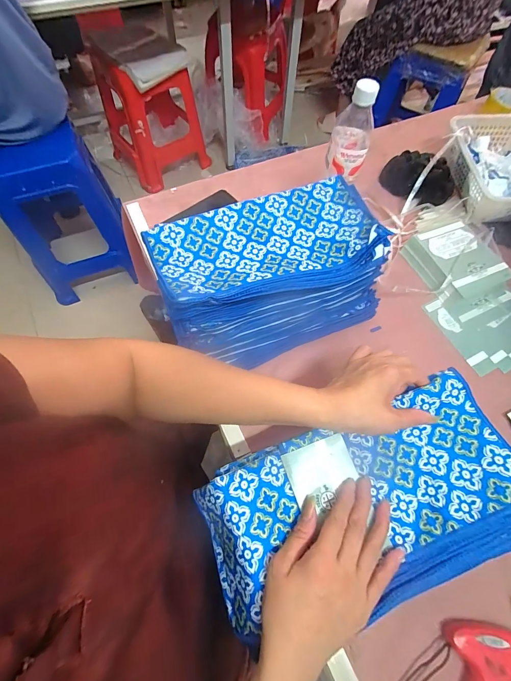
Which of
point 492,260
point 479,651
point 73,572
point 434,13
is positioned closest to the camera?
point 73,572

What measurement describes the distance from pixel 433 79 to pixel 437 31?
160mm

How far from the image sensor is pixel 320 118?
1.983m

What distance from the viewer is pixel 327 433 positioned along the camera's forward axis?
13.84 inches

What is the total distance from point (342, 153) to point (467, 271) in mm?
304

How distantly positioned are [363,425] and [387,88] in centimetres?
184.4

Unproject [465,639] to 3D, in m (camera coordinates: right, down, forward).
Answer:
(0.239, 0.342, 0.351)

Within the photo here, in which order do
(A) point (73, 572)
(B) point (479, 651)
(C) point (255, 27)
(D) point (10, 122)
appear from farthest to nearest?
(C) point (255, 27) → (D) point (10, 122) → (B) point (479, 651) → (A) point (73, 572)

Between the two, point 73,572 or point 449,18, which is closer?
point 73,572

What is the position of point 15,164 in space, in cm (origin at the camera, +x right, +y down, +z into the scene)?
(-69.5, -50.8, 89.1)

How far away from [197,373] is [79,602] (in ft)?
0.603

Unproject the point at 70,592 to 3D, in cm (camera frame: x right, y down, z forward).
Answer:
(-10.7, 14.6, 17.9)

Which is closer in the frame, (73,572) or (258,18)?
(73,572)

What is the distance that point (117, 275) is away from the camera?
54.38 inches

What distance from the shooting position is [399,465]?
344 mm

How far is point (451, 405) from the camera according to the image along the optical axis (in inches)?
13.63

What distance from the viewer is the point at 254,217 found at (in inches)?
17.01

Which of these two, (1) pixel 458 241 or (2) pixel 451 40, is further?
(2) pixel 451 40

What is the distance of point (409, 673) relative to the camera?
344 millimetres

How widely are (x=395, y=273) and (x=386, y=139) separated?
43.2 centimetres

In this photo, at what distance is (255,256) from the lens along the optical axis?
0.419 metres

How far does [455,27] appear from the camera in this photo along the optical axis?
1.255 meters

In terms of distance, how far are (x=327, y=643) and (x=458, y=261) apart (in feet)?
1.934
